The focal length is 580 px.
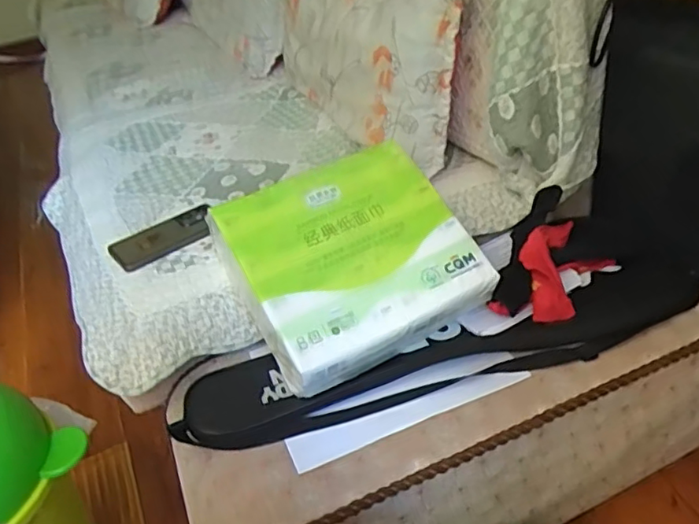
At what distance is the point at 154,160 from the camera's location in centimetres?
110.8

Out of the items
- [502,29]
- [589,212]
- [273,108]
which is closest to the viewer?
[502,29]

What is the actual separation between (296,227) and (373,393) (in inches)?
8.79

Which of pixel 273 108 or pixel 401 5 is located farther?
pixel 273 108

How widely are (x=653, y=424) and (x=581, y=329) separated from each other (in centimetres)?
18.9

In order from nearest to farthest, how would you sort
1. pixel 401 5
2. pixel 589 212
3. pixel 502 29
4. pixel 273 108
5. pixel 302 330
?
pixel 302 330
pixel 502 29
pixel 401 5
pixel 589 212
pixel 273 108

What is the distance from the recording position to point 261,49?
1.498m

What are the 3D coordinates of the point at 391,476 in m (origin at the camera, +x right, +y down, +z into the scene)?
(0.044, 0.226, 0.611)

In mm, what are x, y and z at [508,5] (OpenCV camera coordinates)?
(209, -336, 761)

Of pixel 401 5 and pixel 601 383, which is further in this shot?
pixel 401 5

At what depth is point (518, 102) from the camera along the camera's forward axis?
0.783 meters

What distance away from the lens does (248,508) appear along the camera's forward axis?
0.611m

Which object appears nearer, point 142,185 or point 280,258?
point 280,258

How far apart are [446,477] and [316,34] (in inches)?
32.99

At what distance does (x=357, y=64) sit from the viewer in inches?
38.18

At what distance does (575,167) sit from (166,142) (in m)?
0.767

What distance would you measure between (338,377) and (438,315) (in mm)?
148

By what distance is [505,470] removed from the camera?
70.0 centimetres

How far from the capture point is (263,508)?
0.604 m

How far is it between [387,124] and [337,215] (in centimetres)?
27.6

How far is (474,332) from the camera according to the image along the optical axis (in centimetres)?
76.2

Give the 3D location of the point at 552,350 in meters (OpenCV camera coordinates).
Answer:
(0.252, 0.110, 0.719)

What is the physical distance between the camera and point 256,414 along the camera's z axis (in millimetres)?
686
